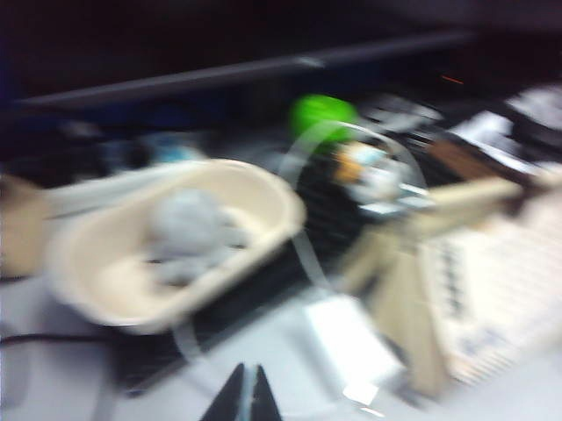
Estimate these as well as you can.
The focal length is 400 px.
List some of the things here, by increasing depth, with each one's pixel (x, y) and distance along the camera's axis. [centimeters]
- grey plush toy: [191, 232], 30.6 cm
- beige plastic basket: [99, 268], 32.1 cm
- black monitor: [61, 53], 34.7 cm

